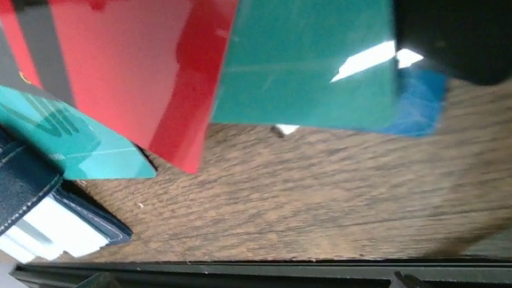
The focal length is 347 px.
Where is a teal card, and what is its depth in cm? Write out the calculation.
Pixel: (313, 46)
Opposite edges: (229, 43), (394, 43)
Apparent size = 394 - 229 = 165 px
True size ~ 2.7 cm
Depth = focal length * true size / apparent size = 347 * 2.7 / 165 = 5.7 cm
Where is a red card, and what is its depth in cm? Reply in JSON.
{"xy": [136, 46], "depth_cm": 7.1}
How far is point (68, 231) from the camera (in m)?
0.172
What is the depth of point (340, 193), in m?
0.079
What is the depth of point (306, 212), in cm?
9.1
